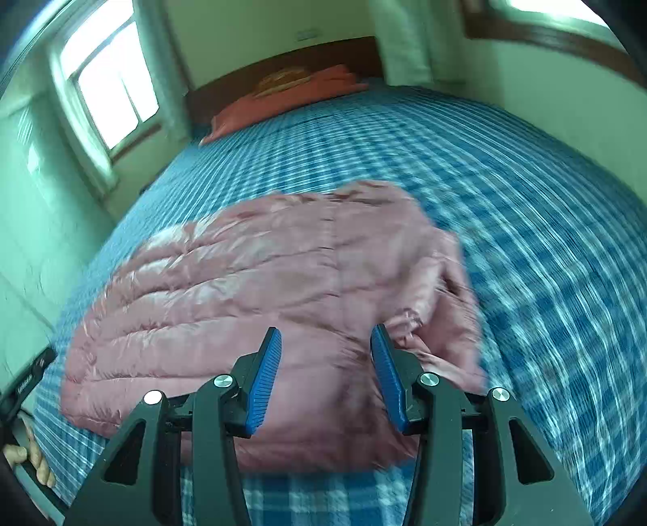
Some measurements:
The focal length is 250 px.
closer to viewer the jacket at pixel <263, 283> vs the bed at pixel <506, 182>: jacket
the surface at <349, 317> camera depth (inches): 7.5
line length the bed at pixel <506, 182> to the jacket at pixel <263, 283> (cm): 37.8
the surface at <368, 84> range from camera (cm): 114.8
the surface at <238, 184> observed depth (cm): 54.0
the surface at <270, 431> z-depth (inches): 5.4
